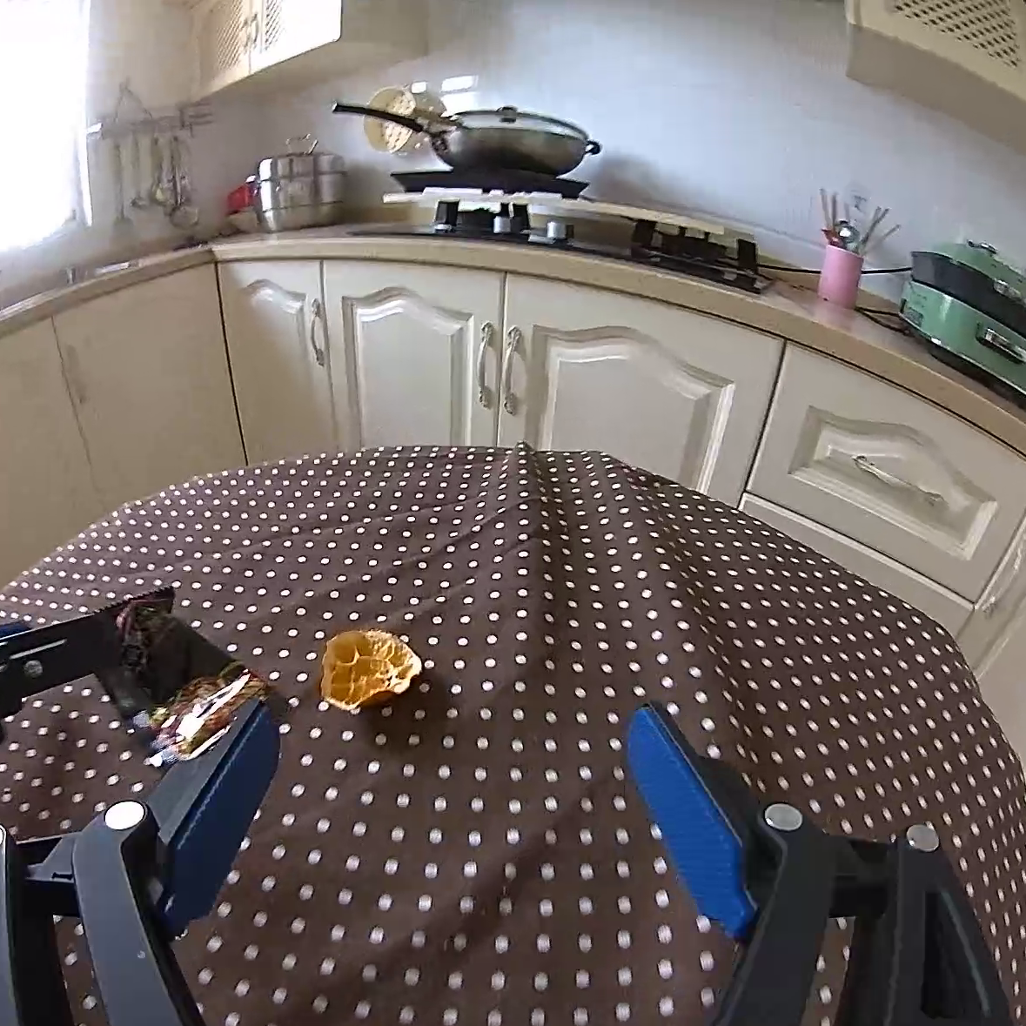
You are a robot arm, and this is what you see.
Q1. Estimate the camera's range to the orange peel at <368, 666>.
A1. The camera sees the orange peel at <368, 666> at a depth of 19.4 cm.

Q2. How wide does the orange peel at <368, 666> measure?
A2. The width across the orange peel at <368, 666> works out to 3.6 cm.

